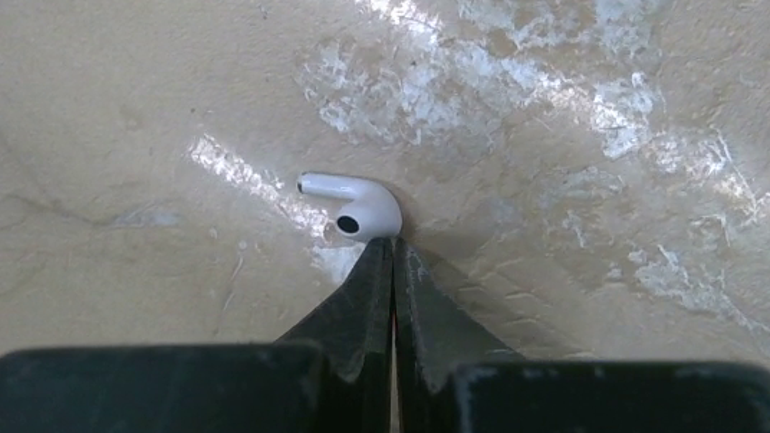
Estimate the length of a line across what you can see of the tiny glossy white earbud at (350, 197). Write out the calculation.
Actual size ≈ 1.6 cm
Edges: (344, 235), (354, 177)
Apparent size = √((354 − 344)² + (235 − 177)²) = 59 px
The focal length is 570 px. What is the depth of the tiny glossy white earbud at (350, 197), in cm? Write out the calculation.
Distance = focal length × actual size / apparent size = 570 × 1.6 / 59 = 15.5 cm
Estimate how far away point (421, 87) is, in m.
0.154
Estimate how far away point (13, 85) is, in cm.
18.3
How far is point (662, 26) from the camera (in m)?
0.140
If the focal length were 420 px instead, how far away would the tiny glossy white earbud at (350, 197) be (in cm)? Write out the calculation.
Distance = focal length × actual size / apparent size = 420 × 1.6 / 59 = 11.4 cm
